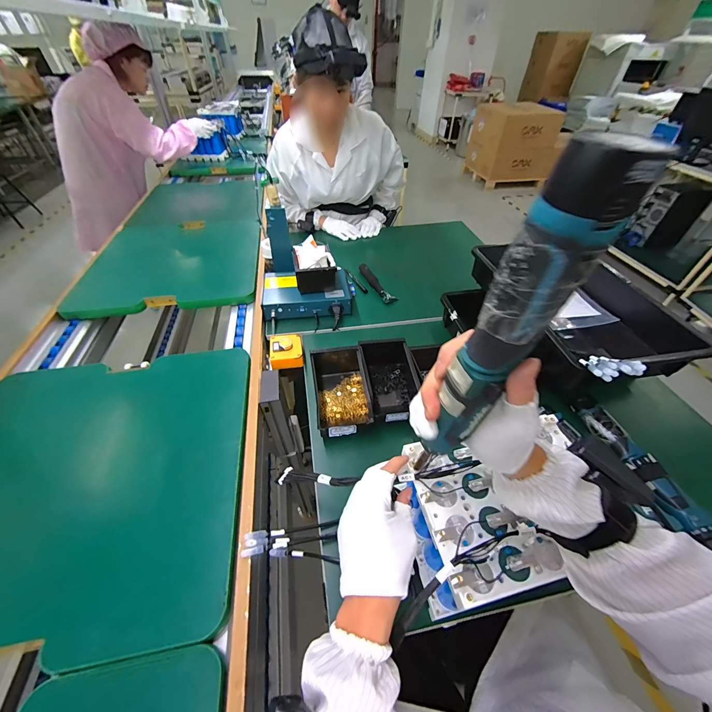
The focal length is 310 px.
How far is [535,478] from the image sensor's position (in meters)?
0.265

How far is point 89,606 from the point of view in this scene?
1.296ft

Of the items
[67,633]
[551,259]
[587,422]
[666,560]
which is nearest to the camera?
[551,259]

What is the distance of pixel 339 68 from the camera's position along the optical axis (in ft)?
2.489

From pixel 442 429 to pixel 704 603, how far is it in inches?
8.95

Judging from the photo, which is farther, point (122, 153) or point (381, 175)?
point (122, 153)

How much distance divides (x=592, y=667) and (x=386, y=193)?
1.343 m

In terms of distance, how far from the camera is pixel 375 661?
263 mm

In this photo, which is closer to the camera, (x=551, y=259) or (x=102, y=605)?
(x=551, y=259)

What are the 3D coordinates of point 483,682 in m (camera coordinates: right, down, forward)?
(0.177, 0.453, 0.428)

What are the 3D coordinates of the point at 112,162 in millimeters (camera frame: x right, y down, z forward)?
(-1122, -891, 1418)

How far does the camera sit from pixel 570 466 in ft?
0.874

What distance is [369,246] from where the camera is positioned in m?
1.166

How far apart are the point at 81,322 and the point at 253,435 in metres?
0.619

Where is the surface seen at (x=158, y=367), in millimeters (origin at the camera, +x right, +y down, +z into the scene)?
(-415, 24, 646)

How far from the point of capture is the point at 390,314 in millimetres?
835

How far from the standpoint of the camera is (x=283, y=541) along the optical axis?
440mm

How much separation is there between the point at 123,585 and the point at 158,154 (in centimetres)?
166.7

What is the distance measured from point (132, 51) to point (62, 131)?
1.509 ft

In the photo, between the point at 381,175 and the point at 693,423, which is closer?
the point at 693,423

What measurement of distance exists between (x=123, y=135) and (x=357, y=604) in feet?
6.178

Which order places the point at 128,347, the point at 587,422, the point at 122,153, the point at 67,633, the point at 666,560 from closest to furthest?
the point at 666,560
the point at 67,633
the point at 587,422
the point at 128,347
the point at 122,153

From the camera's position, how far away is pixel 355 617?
282 millimetres
